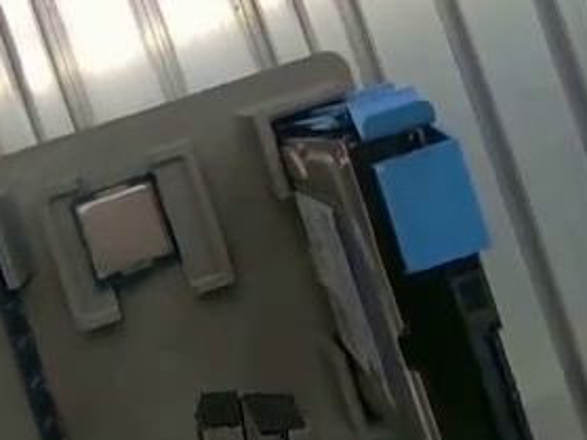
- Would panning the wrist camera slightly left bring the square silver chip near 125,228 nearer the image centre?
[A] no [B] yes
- B
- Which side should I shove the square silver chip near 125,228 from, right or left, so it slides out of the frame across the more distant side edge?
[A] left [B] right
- A
